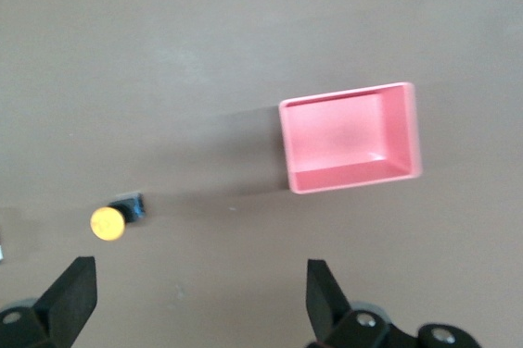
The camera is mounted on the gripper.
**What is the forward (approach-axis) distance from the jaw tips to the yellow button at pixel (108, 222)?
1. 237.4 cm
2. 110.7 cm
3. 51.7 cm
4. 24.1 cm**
4

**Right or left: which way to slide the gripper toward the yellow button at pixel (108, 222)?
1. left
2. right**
1

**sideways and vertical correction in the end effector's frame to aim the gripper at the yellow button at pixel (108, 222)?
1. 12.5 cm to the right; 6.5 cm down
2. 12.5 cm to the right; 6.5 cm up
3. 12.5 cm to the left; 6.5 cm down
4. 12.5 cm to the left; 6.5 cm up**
3

